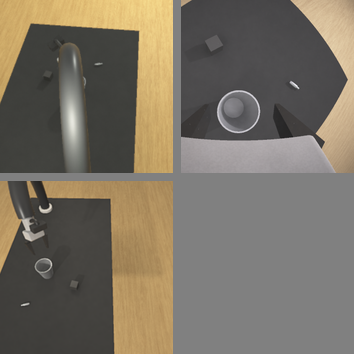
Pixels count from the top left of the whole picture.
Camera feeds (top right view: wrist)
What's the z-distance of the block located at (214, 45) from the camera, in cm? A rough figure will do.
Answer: about 27 centimetres
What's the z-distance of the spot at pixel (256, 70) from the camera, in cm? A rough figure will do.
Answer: about 34 centimetres
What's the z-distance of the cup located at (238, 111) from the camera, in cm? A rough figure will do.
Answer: about 31 centimetres
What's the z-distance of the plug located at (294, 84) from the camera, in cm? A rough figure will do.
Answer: about 37 centimetres
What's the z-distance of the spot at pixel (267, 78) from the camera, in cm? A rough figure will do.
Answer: about 35 centimetres
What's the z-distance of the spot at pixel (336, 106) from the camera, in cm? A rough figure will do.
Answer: about 140 centimetres
